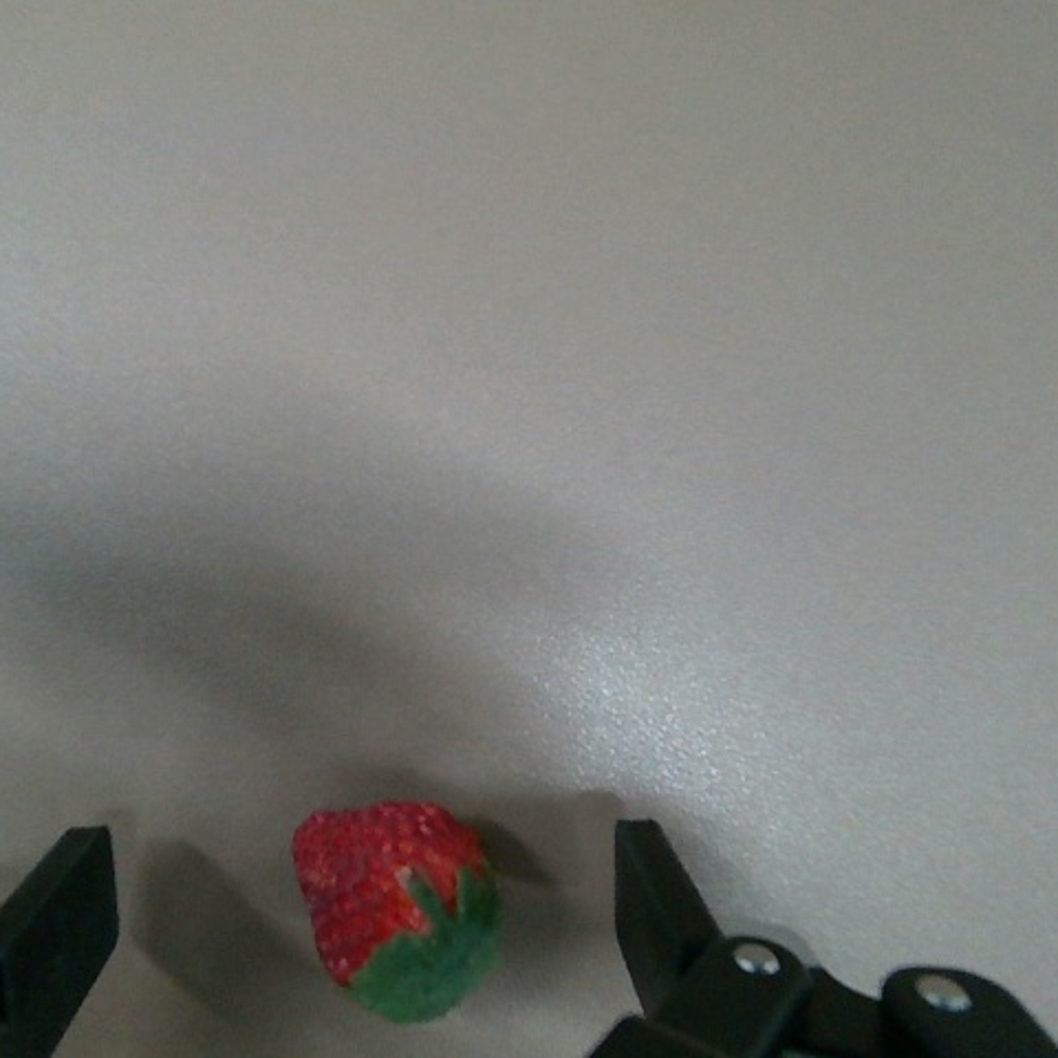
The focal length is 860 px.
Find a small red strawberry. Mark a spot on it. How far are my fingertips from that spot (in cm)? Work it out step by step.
Where the fingertips would meet: at (368, 843), depth ≈ 16.4 cm
Small red strawberry: at (397, 876), depth ≈ 13.0 cm
Forward = object depth − fingertip depth = 13.0 − 16.4 = -3.4 cm
Right of the fingertips ≈ 0.7 cm
Down from the fingertips ≈ -0.7 cm
Straight-line distance = √(forward² + right² + down²) = √((-3.4)² + 0.7² + (-0.7)²) = 3.5 cm
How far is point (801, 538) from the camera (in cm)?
16.0
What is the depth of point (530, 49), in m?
0.170
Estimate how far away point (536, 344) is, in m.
0.163
